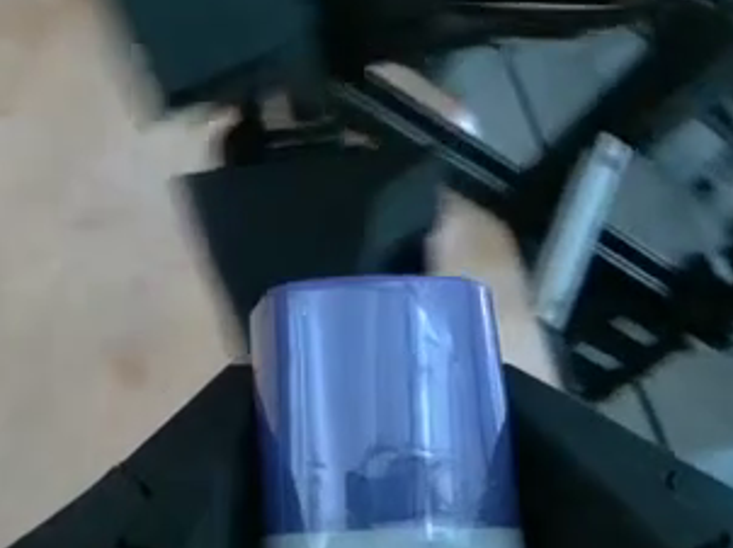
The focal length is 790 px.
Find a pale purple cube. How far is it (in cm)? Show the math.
Location: (382, 435)
Endpoints: (261, 441), (508, 434)
Size in pixels = √((508 - 261)² + (441 - 434)²) = 247 px
Real size ≈ 2.7 cm
Depth = focal length × real size / size in pixels = 790 × 2.7 / 247 = 8.6 cm
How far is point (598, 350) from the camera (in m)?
0.718
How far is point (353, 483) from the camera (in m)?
0.081
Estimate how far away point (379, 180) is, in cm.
16.3
